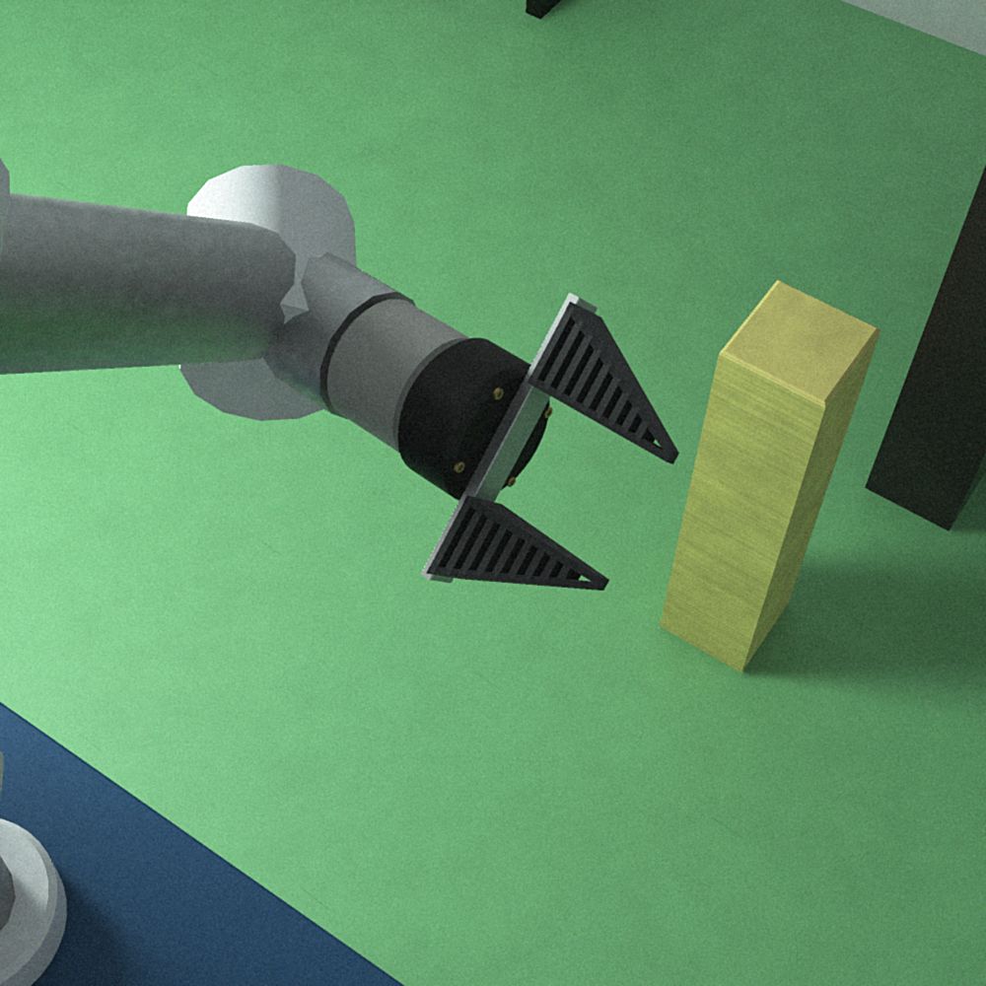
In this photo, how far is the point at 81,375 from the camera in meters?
2.107

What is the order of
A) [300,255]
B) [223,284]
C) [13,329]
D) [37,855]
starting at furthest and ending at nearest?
1. [37,855]
2. [300,255]
3. [223,284]
4. [13,329]

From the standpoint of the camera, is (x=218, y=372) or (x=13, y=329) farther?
(x=218, y=372)

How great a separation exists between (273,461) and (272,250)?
1374mm

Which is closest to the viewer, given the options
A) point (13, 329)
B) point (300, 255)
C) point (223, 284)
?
point (13, 329)

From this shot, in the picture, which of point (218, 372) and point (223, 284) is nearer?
point (223, 284)

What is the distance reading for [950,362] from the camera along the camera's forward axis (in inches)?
70.19

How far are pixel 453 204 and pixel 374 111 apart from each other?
9.48 inches

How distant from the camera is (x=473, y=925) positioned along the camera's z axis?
5.484ft

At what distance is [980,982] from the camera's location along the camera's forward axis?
1649mm

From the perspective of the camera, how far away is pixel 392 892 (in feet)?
5.546

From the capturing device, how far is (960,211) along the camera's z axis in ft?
7.664

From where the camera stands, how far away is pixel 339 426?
81.35 inches

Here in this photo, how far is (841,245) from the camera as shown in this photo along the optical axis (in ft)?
7.508

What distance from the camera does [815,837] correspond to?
174.0 cm

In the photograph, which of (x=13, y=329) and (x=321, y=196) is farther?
(x=321, y=196)

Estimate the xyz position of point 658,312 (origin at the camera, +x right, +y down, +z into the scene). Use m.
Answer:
(0.235, -0.258, 2.201)

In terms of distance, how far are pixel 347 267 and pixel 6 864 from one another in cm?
41.7

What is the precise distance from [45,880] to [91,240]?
0.465 meters

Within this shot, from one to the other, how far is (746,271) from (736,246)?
51mm

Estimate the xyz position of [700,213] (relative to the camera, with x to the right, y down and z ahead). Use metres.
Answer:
(0.311, -0.419, 2.320)

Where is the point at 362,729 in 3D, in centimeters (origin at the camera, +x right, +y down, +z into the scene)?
(-15.3, 27.6, 180.5)

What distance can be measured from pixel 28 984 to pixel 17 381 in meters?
1.363
